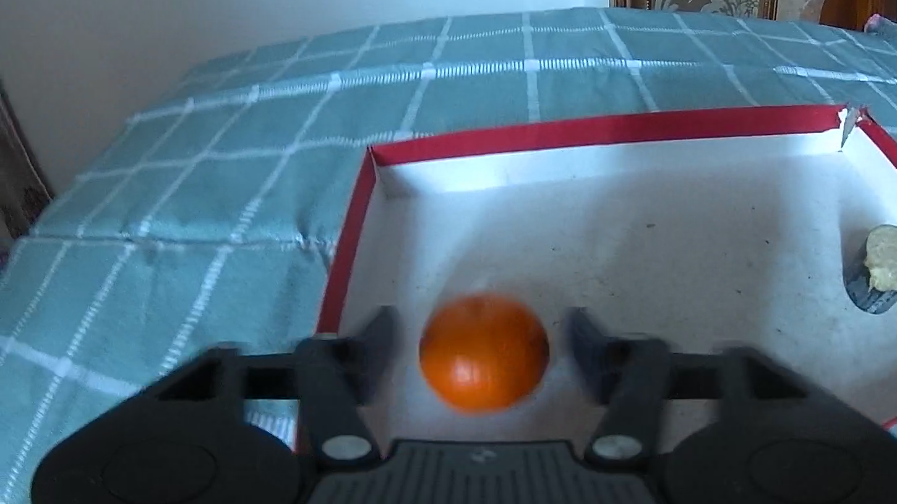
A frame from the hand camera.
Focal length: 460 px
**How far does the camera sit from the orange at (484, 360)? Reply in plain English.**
Estimated at 13.3 cm.

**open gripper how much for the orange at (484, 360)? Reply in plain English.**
Something like 4.2 cm.

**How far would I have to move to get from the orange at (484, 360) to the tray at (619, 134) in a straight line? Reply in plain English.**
Looks like 15.6 cm.

